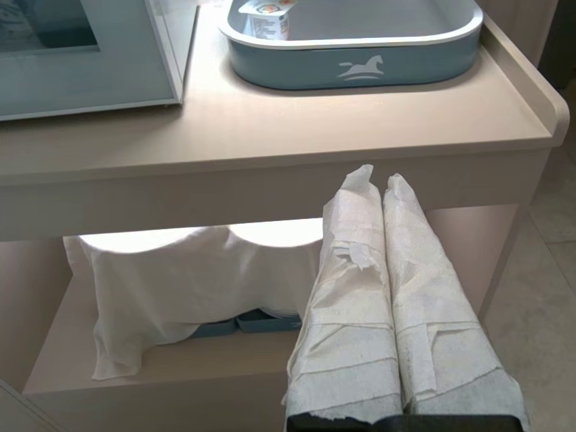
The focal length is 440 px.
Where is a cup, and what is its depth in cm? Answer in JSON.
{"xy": [269, 15], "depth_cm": 55.8}
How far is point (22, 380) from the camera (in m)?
0.811
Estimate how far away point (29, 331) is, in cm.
83.7
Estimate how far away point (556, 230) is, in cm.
158.4
